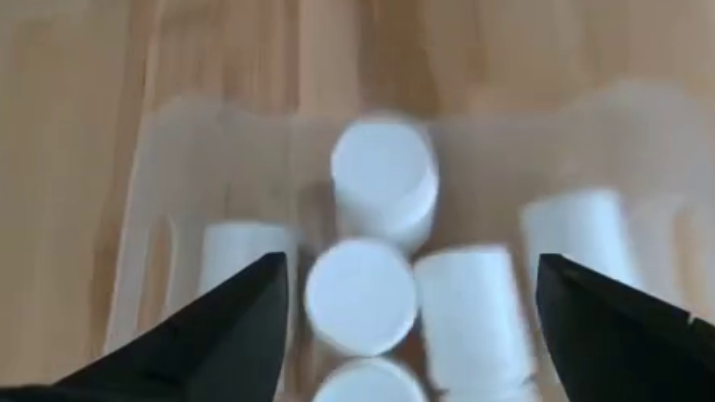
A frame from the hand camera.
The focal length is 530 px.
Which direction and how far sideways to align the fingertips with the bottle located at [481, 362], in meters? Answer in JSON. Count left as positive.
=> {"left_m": -0.029}
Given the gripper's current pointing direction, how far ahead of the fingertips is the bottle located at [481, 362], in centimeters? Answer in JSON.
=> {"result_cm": 5.7}
